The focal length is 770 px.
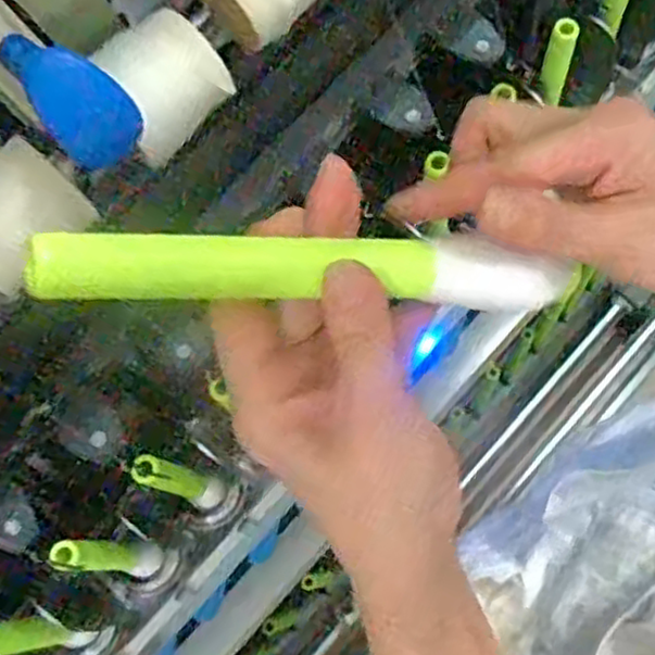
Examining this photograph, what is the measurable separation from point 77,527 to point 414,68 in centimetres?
37.1

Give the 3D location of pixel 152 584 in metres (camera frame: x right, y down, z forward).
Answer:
(-0.141, 0.209, 0.632)

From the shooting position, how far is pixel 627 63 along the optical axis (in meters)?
0.704

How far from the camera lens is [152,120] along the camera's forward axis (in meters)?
0.302

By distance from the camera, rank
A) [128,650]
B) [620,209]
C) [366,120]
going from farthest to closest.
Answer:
[128,650], [366,120], [620,209]

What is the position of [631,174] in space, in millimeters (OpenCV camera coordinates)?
(105, -53, 262)

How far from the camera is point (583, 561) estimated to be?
0.446m

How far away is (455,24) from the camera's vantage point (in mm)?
524

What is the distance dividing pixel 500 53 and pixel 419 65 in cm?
6.0

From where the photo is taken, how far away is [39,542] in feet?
1.573

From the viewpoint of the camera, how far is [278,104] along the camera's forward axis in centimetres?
49.3

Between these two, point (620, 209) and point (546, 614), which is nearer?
point (620, 209)

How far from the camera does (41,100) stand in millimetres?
242

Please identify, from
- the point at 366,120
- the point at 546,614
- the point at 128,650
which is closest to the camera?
the point at 546,614

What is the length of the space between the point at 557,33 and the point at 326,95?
184 mm

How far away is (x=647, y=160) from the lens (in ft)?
0.864

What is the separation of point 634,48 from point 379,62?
0.321 meters

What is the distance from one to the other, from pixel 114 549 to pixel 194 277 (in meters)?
0.354

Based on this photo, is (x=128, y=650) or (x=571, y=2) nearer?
(x=571, y=2)

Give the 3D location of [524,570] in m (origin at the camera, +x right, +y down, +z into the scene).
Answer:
(0.131, 0.162, 0.501)

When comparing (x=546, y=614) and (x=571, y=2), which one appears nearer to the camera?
(x=546, y=614)

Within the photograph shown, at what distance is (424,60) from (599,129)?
27.8 cm

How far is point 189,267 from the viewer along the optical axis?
0.241 metres
